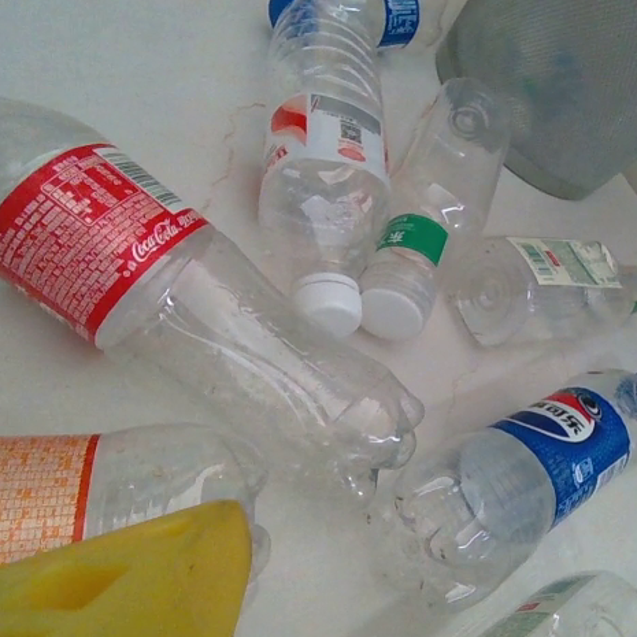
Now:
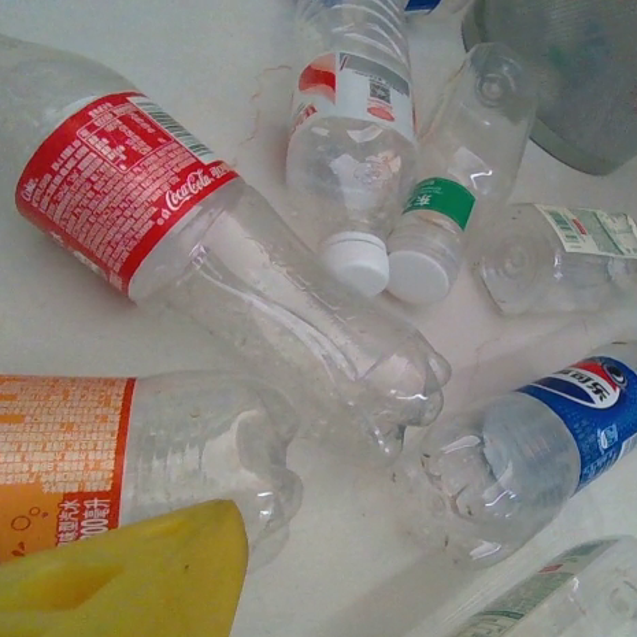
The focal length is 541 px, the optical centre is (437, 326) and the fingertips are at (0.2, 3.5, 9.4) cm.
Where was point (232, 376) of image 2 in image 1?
[198, 428]
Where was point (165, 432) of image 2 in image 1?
[127, 493]
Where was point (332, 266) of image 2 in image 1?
[303, 308]
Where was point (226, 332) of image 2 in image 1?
[195, 380]
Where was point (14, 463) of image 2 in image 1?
out of view
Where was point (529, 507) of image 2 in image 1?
[504, 547]
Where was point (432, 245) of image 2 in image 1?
[404, 283]
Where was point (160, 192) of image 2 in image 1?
[127, 244]
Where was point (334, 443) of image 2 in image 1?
[308, 486]
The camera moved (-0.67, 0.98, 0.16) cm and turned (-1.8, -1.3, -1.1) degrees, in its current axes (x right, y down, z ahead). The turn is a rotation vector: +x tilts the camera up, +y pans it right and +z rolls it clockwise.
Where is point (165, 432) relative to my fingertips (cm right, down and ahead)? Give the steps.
Match in image 1: (127, 493)
Lens distortion: small
With the camera's turn undone = (127, 493) rotated by (1.8, 1.3, 1.1) degrees = (143, 467)
Disparity in y = 467 - 432 = 35 px
Pixels from centre = 467 - 326 = 141 px
Depth = (focal length * move down - pixels from centre * move ahead) / disparity = (541 * 0.98 - 141 * 0.16) / 35 = (530.18 - 22.56) / 35 = 507.62 / 35 = 14.5 cm
Right of the camera = (x - centre x) * depth / focal length = (165 - 437) * 14.5 / 541 = -7.3 cm
Down from the camera = (y - centre y) * depth / focal length = (432 - 326) * 14.5 / 541 = 2.8 cm
Offset = (right, down, depth) - fingertips = (-7.3, 2.8, 14.5) - (0.2, 3.5, 9.4) = (-7.5, -0.7, 5.1) cm
Between the fingers? no
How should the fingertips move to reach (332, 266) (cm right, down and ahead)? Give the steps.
Match in image 1: (303, 308)
Lens distortion: small
With the camera's turn undone = (303, 308) rotated by (1.8, 1.3, 1.1) degrees = (316, 289)
Disparity in y = 289 - 266 = 23 px
Pixels from centre = 289 - 326 = -37 px
Depth = (focal length * move down - pixels from centre * move ahead) / disparity = (541 * 0.98 - (-37) * 0.16) / 23 = (530.18 - (-5.92)) / 23 = 536.1 / 23 = 23.3 cm
Right of the camera = (x - centre x) * depth / focal length = (332 - 437) * 23.3 / 541 = -4.5 cm
Down from the camera = (y - centre y) * depth / focal length = (266 - 326) * 23.3 / 541 = -2.6 cm
Offset = (right, down, depth) - fingertips = (-4.5, -2.6, 23.3) - (0.2, 3.5, 9.4) = (-4.7, -6.1, 13.9) cm
Between the fingers? no
